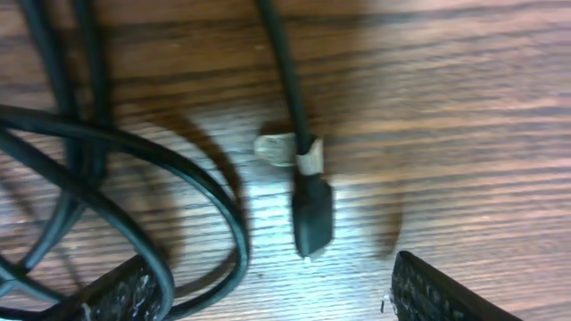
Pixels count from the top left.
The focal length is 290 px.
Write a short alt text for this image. Dark cable end and loops of cable on a wood-grain surface, seen from just above a gripper.
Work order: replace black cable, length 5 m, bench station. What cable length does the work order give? 5 m
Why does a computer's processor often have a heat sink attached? The heat sink draws heat away from the processor so it doesn't overheat.
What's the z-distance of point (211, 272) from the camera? 10.1 cm.
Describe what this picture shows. A close-up of a thin black cable with a small dark tip lying on a brown wood-grain surface, with more loops of cable on the left and dark gripper tips at the bottom.
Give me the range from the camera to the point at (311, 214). 8.2 cm.
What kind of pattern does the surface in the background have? It has a streaky wood grain with darker and lighter brown bands.
